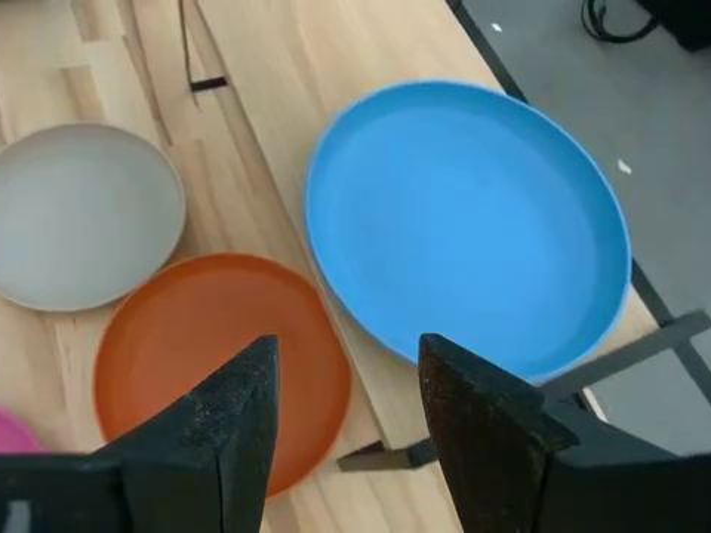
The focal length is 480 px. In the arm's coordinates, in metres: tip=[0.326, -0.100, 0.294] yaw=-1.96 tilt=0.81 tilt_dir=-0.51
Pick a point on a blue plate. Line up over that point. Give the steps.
Blue plate: pixel (468, 222)
Where the gripper would land: (281, 454)
Error right in the image ≈ 0.101 m
Error up in the image ≈ 0.122 m
Image right, in the arm's axes = (cos(yaw), sin(yaw)) = (cos(-1.96), sin(-1.96)) = (-0.379, -0.925)
Image up, in the arm's axes = (-sin(yaw), cos(yaw)) = (0.925, -0.379)
Move = error right × image right + error up × image up = 0.101 × (-0.379, -0.925) + 0.122 × (0.925, -0.379) = (0.075, -0.140) m
Goal = tip + move = (0.326, -0.100) + (0.075, -0.140) = (0.401, -0.240) m
Length of the move = √(0.075² + (-0.140)²) = 0.159 m
Lined up to begin with (within 0.02 m)? 0.159 ≥ 0.02, so no
